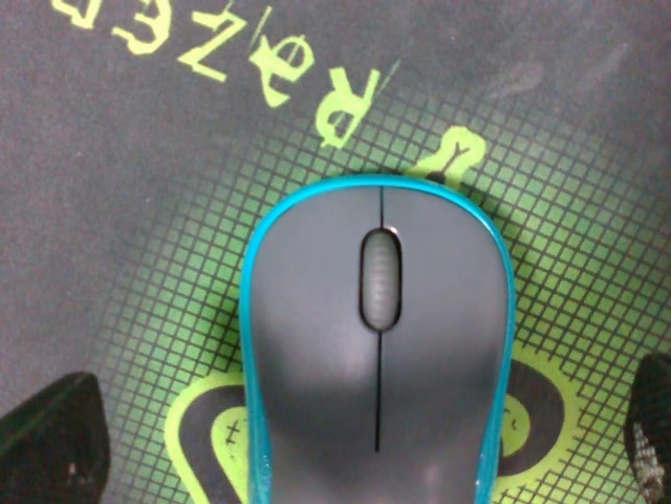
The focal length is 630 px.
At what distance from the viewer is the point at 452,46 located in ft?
0.45

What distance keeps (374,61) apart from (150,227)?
6.5 cm

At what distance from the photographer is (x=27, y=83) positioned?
0.14 meters

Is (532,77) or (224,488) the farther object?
(224,488)

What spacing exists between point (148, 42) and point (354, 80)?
0.151 feet

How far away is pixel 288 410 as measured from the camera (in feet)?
0.42

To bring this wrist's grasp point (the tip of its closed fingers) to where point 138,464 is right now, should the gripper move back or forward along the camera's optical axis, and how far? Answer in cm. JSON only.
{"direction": "back", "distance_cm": 2.7}

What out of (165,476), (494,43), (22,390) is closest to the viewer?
(165,476)

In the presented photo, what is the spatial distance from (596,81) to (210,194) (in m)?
0.09

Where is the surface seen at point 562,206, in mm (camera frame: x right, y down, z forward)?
(51, -11, 146)

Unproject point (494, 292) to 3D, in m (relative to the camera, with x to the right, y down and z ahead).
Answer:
(0.031, 0.008, 0.131)

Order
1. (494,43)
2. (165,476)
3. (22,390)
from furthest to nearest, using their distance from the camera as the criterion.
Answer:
(22,390)
(494,43)
(165,476)

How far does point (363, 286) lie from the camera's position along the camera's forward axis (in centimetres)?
12.5

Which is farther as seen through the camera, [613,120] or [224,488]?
[224,488]

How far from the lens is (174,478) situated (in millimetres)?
115

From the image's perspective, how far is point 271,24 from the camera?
138 mm

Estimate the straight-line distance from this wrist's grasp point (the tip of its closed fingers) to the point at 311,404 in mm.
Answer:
10

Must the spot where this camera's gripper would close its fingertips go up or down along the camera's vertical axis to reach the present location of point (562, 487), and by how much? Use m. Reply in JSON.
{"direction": "down", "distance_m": 0.029}

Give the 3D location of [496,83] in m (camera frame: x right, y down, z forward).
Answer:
(0.034, -0.037, 0.140)

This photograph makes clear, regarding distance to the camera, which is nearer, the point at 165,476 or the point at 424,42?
the point at 165,476

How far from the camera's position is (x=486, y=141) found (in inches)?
5.62

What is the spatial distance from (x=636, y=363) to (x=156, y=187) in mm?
123

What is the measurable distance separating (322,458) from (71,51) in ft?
0.34

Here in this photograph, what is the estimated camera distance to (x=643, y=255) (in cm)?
14.9

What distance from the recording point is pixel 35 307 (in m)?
0.16

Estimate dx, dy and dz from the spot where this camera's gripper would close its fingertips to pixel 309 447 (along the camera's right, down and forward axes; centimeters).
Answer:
(-1.0, 0.9, 0.5)

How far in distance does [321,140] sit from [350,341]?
0.05 metres
